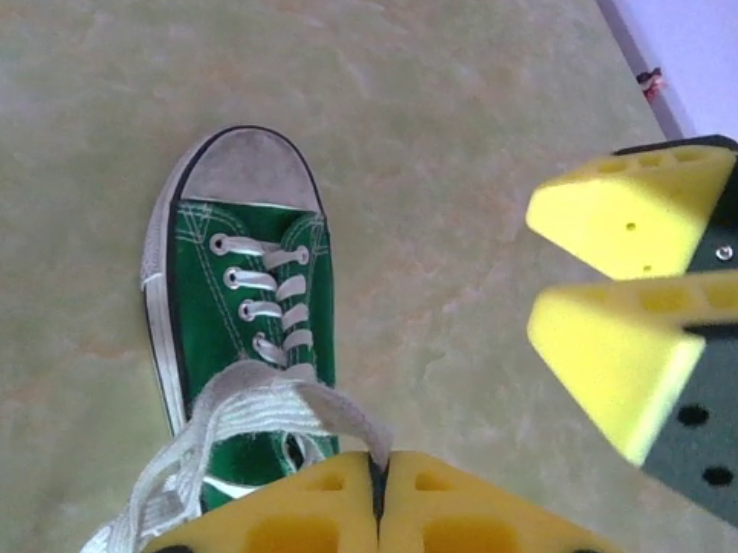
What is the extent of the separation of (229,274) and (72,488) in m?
0.107

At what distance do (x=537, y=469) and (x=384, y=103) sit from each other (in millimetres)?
265

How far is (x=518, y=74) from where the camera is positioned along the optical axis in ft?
1.748

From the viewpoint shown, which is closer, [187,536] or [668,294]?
[187,536]

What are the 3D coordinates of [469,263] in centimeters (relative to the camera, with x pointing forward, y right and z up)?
(40.9, 6.9, 0.9)

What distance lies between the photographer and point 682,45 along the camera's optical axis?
2.191 ft

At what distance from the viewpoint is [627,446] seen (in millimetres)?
129

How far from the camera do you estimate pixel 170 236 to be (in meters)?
0.274

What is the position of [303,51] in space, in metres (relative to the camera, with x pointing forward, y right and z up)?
(0.399, -0.044, 0.152)

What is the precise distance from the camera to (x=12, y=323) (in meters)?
0.251

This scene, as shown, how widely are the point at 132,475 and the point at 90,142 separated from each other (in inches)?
6.37

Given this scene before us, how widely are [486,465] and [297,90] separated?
0.850 feet

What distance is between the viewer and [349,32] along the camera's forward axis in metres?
0.430

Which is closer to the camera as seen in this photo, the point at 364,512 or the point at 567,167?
the point at 364,512

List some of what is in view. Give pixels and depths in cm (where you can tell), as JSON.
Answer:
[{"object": "shoe", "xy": [249, 330], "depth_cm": 26.7}, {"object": "white lace", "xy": [272, 405]}]

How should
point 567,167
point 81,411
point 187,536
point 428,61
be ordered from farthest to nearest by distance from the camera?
point 567,167
point 428,61
point 81,411
point 187,536

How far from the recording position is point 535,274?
442 millimetres

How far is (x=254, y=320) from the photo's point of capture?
267 millimetres
